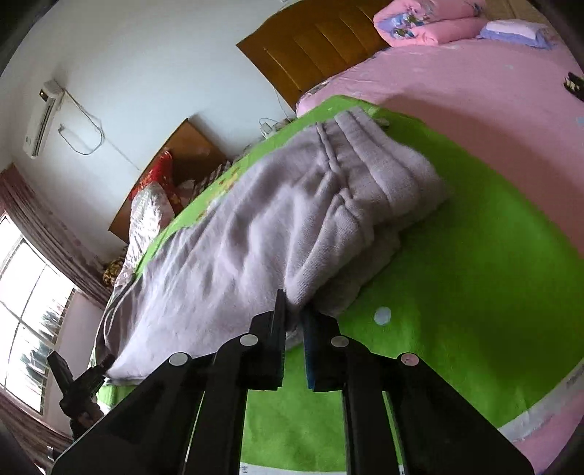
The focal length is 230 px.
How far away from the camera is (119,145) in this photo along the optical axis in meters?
1.35

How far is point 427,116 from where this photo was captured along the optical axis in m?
0.33

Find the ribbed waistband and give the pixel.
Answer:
(376, 183)

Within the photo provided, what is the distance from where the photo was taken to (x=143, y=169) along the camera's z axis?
5.056 ft

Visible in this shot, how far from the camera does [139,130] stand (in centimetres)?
131.5

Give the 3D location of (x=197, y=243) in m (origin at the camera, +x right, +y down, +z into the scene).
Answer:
(-0.134, 0.002, 0.292)

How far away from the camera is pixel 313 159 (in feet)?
0.59

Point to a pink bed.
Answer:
(475, 102)

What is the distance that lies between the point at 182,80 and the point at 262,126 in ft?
2.43

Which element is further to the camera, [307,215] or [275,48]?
[275,48]

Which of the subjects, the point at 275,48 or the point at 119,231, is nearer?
the point at 275,48

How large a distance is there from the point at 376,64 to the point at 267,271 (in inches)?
45.53

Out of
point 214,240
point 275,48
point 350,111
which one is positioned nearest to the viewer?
point 350,111

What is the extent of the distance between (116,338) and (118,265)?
80.86 inches

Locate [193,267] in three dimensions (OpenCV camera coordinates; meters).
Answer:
(-0.126, 0.032, 0.259)

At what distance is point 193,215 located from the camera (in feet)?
1.56

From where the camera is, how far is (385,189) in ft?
0.38

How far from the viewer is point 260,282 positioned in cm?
14.3

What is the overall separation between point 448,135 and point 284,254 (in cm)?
33.2
